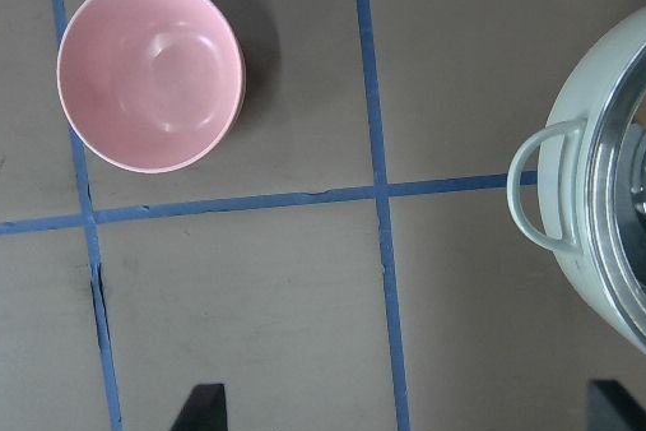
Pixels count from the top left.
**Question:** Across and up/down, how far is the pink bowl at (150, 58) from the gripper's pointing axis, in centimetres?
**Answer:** left by 17.0, up by 12.3

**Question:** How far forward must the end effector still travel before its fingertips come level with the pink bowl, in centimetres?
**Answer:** 30.6

